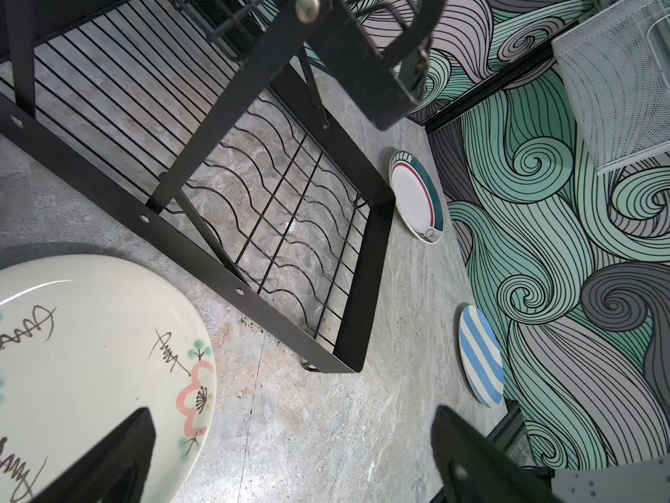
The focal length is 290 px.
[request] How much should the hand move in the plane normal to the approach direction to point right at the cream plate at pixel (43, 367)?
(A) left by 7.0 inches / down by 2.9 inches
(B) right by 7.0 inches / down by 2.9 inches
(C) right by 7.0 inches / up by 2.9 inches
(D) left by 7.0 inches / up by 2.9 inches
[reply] A
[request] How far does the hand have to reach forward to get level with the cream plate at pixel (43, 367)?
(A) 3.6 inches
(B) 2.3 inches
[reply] A
